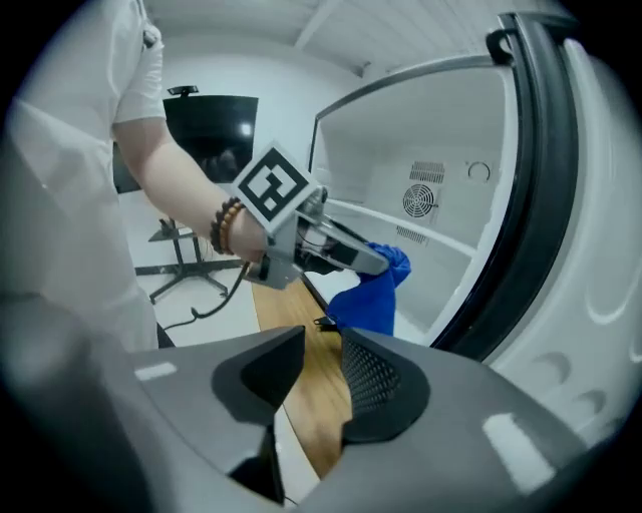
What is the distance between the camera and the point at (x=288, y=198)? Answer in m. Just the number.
0.129
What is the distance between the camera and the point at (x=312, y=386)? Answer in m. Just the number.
0.212
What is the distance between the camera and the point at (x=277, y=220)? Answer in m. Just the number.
0.134
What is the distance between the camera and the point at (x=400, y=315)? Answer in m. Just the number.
0.322
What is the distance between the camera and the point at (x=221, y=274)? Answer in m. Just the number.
1.551
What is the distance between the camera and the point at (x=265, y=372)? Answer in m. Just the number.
0.064
